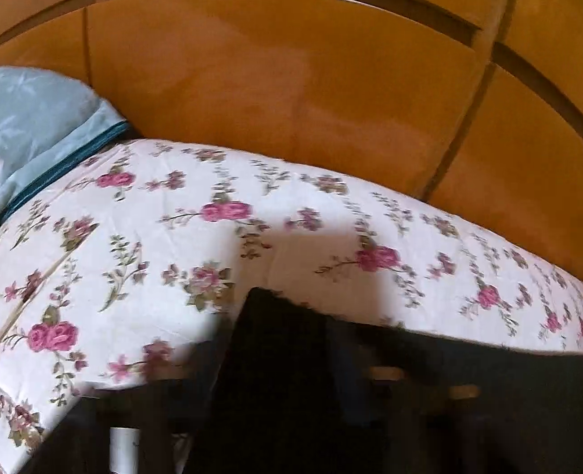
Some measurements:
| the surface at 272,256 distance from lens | 14.8 centimeters |
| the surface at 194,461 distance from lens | 7.5 centimeters |
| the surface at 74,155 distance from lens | 17.4 centimeters |
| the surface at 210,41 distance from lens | 18.9 centimeters |
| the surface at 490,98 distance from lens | 16.6 centimeters |
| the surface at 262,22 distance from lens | 17.2 centimeters |
